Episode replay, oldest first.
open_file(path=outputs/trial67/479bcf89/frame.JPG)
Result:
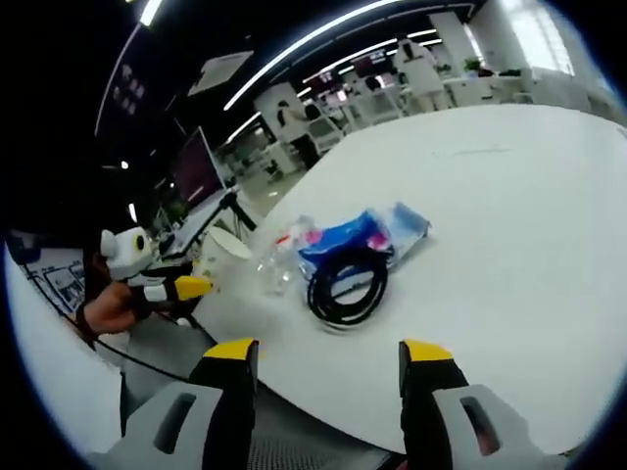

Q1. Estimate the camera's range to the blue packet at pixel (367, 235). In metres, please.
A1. 0.31 m

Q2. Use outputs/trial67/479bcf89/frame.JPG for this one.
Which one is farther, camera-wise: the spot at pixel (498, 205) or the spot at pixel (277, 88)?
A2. The spot at pixel (277, 88)

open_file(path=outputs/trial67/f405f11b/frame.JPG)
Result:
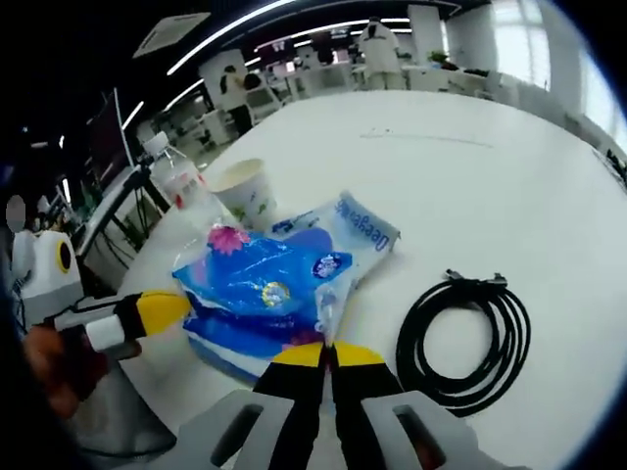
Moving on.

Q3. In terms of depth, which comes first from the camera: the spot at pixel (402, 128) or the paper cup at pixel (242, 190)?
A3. The paper cup at pixel (242, 190)

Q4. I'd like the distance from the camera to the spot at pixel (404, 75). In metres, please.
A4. 1.93 m

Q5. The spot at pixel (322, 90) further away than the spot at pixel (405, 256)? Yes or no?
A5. Yes

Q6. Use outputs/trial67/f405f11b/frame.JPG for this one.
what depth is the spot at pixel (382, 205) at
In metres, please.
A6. 0.25 m

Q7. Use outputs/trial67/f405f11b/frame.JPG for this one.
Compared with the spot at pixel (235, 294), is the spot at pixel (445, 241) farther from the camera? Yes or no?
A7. Yes

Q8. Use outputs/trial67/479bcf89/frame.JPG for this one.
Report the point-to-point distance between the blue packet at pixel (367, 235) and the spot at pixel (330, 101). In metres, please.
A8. 3.68 m

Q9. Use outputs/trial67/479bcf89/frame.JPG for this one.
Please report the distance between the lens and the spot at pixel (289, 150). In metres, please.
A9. 3.65 m

